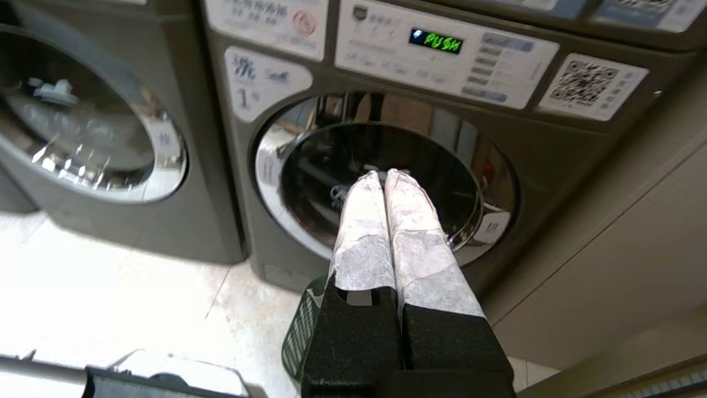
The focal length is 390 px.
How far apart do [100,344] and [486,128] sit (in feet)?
3.98

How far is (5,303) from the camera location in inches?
46.71

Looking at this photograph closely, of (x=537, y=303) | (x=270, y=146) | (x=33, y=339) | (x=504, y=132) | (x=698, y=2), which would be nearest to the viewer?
(x=698, y=2)

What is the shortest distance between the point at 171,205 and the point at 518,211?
0.85 m

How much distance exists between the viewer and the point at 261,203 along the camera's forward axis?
910 millimetres

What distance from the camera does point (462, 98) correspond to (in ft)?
1.87

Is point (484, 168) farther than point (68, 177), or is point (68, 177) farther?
point (68, 177)

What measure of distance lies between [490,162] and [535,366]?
84.7 cm

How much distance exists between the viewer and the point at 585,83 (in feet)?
1.70

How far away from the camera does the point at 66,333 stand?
1152 millimetres

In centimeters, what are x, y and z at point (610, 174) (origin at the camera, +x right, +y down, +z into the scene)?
(44.2, -4.3, 67.1)

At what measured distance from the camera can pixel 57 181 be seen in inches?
40.23

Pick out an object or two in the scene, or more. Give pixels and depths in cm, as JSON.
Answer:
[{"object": "pale floor", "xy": [85, 282], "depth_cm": 123.1}]

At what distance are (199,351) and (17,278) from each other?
0.64 metres

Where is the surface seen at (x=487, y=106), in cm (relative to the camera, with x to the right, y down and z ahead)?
(19.6, -13.6, 57.4)

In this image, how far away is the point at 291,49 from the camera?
573 mm

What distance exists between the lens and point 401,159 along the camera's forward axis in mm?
711

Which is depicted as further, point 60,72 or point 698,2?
point 60,72
